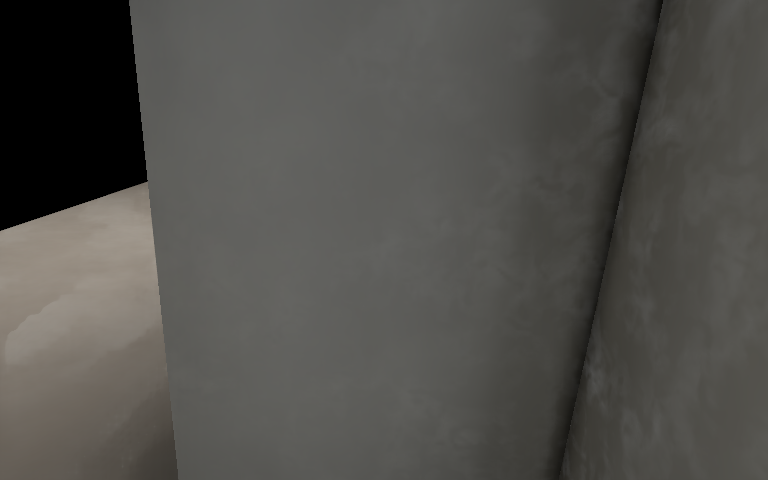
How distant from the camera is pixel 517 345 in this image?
540mm

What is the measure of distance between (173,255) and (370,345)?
253 mm

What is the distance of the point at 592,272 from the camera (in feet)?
1.671

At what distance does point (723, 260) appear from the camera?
1.071 ft

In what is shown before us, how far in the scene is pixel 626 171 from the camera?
469 millimetres

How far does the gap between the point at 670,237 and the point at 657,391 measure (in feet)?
0.444

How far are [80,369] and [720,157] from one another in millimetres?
1272

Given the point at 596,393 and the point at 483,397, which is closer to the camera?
the point at 596,393

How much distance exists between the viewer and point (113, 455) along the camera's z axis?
2.719 feet

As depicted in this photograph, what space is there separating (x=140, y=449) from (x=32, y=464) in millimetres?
173

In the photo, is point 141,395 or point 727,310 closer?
point 727,310

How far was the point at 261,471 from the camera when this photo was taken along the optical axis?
0.608m

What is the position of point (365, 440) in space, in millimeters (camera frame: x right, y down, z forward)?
(-24, 262, 588)

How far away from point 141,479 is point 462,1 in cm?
88.6

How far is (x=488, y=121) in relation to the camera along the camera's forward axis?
46.3 centimetres

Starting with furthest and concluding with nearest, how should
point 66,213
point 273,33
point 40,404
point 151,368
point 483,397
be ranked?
1. point 66,213
2. point 151,368
3. point 40,404
4. point 483,397
5. point 273,33

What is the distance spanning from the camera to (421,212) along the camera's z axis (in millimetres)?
494

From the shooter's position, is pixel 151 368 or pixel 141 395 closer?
pixel 141 395

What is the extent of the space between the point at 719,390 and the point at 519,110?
294 mm

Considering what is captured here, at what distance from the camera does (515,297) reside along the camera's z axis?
20.52 inches

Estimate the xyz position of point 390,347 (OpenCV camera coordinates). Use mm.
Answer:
(8, 130, 546)

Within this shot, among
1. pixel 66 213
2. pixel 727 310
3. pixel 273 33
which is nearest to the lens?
pixel 727 310

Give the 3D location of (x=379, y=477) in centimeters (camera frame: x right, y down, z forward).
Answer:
(-0.6, 32.0, 60.6)
